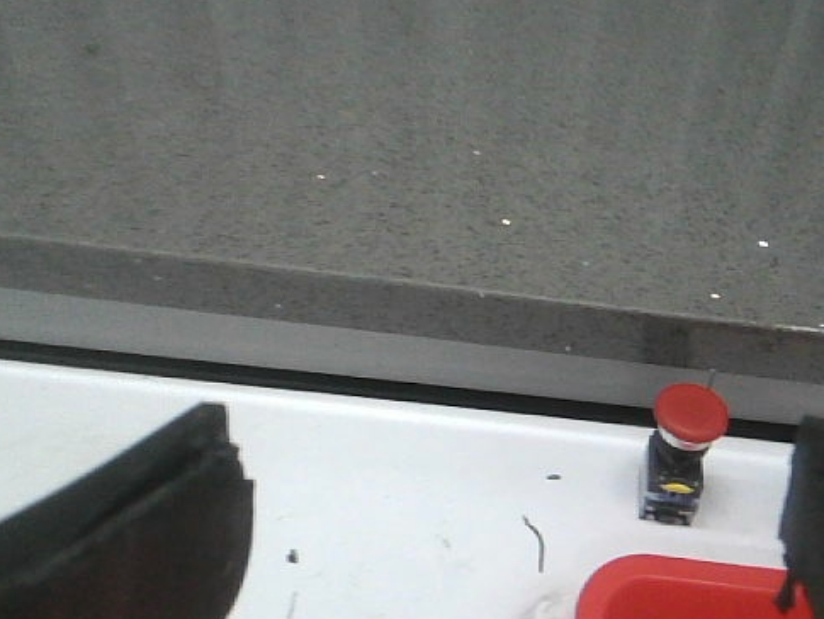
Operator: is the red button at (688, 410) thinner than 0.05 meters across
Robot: yes
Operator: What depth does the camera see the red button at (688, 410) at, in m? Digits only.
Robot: 0.432
